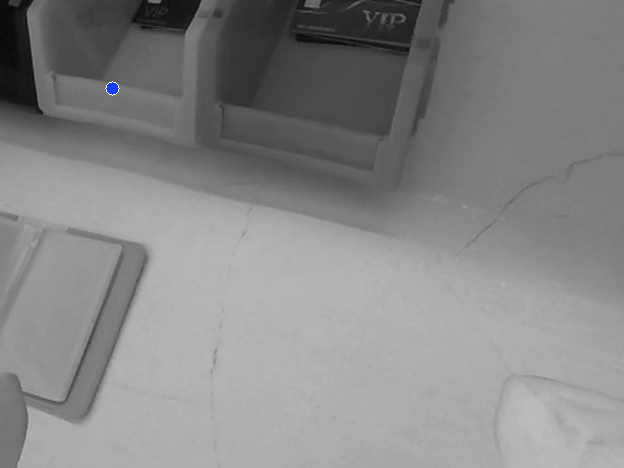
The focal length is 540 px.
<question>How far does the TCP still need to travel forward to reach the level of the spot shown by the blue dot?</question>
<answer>0.262 metres</answer>
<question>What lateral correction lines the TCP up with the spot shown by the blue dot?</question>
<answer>left 0.091 metres</answer>
